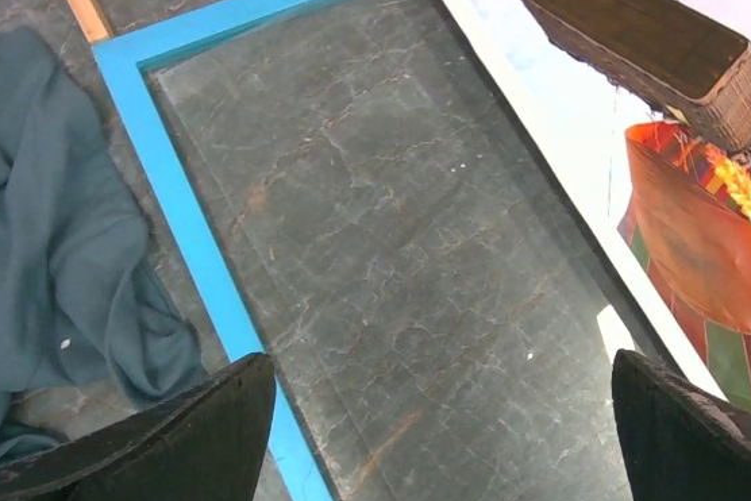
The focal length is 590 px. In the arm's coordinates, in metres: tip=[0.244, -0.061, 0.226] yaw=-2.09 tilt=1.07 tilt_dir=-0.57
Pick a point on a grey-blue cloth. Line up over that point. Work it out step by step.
Grey-blue cloth: at (19, 304)
Going straight down, the gripper lands at: (414, 385)
Gap right in the picture: about -0.213 m
Gap up in the picture: about 0.043 m
Picture right, in the arm's axes = (cos(yaw), sin(yaw)) = (cos(-2.09), sin(-2.09)) = (-0.496, -0.868)
Picture up, in the arm's axes = (-sin(yaw), cos(yaw)) = (0.868, -0.496)
Move = gap right * picture right + gap up * picture up = -0.213 * (-0.496, -0.868) + 0.043 * (0.868, -0.496) = (0.143, 0.164) m
Goal = tip + move = (0.244, -0.061) + (0.143, 0.164) = (0.387, 0.103) m
Distance to move = sqrt(0.143^2 + 0.164^2) = 0.218 m
Lined up before the move (within 0.02 m)? 0.218 >= 0.02, so no
